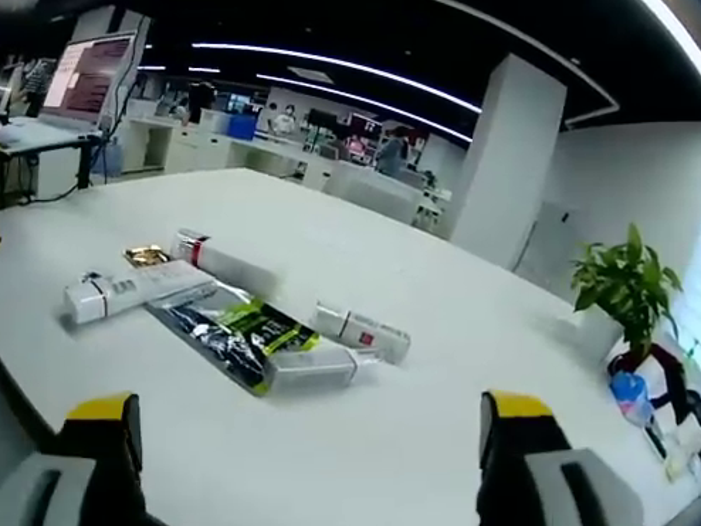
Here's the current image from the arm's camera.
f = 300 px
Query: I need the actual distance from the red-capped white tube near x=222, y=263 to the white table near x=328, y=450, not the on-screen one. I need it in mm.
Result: 263
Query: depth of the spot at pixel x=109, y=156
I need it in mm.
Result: 2417
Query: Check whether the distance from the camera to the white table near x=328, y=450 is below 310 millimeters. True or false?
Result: True
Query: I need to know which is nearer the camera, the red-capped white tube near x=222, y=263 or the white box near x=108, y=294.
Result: white box
